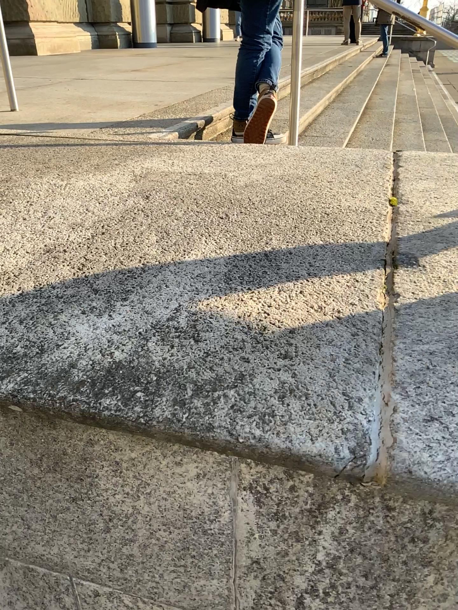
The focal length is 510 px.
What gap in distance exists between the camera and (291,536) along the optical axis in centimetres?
74

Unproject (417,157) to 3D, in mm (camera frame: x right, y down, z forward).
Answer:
(581, -434, 1557)

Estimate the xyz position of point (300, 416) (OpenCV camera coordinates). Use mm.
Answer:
(78, 127, 542)

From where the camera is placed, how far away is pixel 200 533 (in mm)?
806

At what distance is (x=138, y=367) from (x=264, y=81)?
2.15 metres

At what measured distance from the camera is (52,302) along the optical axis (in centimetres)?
76

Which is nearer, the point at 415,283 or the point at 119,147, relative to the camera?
the point at 415,283

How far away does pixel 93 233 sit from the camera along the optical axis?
3.25ft

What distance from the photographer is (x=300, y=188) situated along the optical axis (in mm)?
1226

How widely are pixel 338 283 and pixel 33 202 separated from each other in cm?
75

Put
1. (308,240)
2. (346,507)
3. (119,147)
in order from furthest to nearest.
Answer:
(119,147) → (308,240) → (346,507)

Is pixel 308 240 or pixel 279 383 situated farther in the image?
pixel 308 240

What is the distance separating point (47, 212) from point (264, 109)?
160 centimetres

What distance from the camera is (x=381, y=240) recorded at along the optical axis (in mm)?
934

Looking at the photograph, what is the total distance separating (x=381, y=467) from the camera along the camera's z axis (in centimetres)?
50

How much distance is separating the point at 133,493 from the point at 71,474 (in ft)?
0.37

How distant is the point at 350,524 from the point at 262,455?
26cm

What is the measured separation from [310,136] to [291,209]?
103 inches

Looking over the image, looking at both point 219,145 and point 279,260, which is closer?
point 279,260

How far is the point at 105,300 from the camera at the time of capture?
76 cm

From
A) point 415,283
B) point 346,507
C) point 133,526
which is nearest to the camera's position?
point 346,507

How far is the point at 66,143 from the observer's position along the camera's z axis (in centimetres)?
179

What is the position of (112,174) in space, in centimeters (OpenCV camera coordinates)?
(-31, -34, 137)
